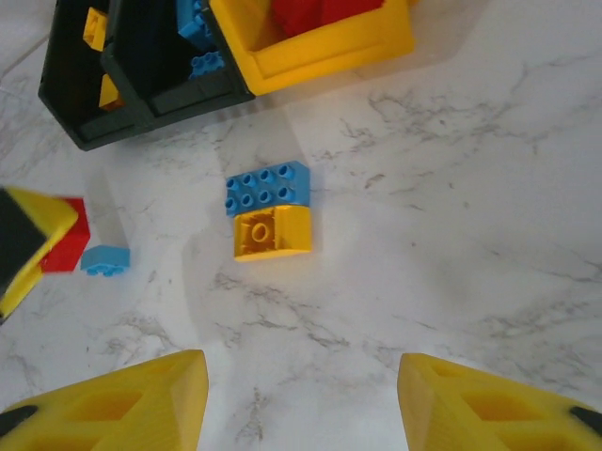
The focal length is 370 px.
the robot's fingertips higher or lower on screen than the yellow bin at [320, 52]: Lower
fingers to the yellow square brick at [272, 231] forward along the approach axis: 6.4 inches
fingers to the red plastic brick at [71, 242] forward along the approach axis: 5.2 inches
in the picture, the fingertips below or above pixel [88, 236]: Below
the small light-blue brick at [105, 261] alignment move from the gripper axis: Left by 7.3 inches; down by 3.9 inches
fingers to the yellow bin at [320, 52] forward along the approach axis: 7.7 inches
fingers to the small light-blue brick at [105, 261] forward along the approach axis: 9.0 inches
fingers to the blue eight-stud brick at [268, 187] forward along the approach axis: 7.2 inches
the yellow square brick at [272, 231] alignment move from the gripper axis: Left by 0.9 inches; down by 1.5 inches
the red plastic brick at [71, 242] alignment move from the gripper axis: Left by 5.7 inches; down by 1.3 inches
